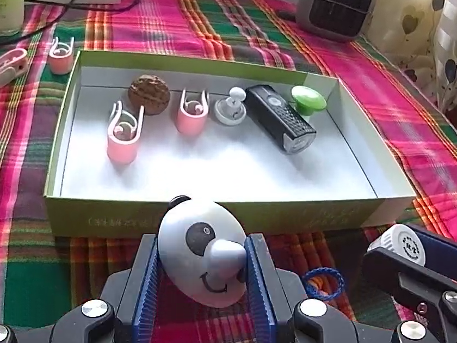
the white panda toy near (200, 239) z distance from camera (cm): 11.2
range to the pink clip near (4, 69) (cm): 23.8
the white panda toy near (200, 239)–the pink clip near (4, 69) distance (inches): 9.1
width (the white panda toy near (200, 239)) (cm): 3.0
